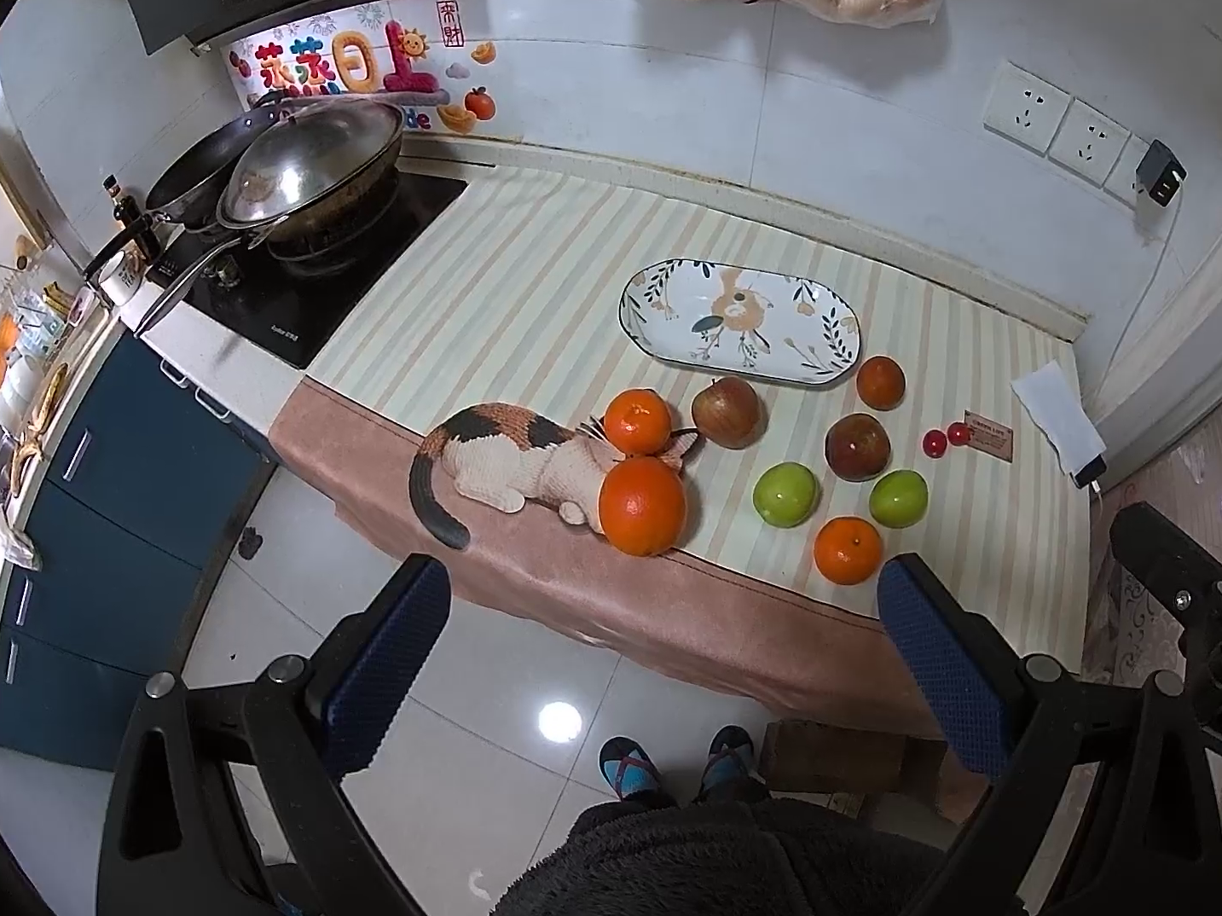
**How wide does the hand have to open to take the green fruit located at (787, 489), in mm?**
Approximately 61 millimeters.

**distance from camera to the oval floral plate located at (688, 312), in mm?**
Looks like 604 millimeters.

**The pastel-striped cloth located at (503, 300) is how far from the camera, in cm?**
Its depth is about 62.0 centimeters.

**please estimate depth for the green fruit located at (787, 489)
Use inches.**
17.6 inches from the camera.

